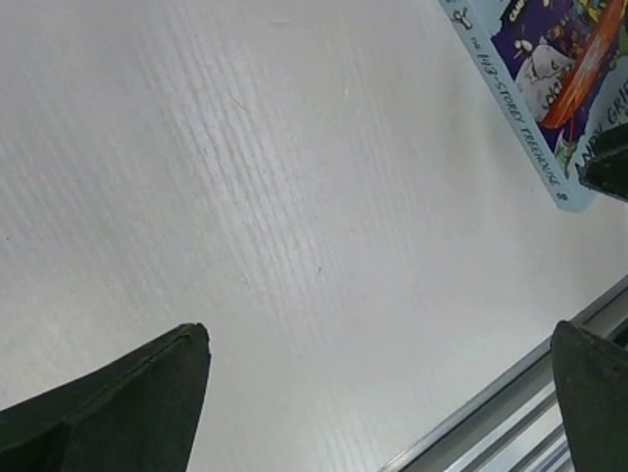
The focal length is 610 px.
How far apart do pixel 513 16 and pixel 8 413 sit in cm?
29.4

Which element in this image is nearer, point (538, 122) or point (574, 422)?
point (574, 422)

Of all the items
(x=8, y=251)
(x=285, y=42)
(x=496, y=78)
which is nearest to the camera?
(x=8, y=251)

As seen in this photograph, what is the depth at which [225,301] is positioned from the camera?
0.270 meters

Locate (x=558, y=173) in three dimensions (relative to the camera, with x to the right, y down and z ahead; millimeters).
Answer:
(145, -37, 351)

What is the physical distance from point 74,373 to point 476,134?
229 millimetres

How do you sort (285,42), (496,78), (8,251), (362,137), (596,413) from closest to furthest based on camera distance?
1. (596,413)
2. (8,251)
3. (285,42)
4. (362,137)
5. (496,78)

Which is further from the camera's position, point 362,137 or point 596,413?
point 362,137

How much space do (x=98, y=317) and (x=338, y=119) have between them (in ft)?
0.439

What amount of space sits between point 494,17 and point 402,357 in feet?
0.600

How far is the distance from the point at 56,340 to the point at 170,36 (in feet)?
0.404

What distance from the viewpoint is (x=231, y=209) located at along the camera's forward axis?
264mm

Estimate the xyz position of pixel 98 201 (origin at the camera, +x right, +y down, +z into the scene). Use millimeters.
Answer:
(-80, -13, 237)

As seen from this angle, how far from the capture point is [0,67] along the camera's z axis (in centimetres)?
21.5

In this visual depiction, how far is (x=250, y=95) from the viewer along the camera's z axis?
0.261 m

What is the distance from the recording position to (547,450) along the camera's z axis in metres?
0.410

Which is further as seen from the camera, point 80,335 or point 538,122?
point 538,122

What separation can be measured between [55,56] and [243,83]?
0.071 meters

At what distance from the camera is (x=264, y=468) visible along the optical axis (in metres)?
0.294

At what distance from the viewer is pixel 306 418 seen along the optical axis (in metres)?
0.302

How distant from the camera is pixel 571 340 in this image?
0.420 feet

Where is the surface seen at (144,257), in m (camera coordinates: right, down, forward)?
(-0.067, 0.009, 0.249)

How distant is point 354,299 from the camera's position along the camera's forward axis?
0.305m
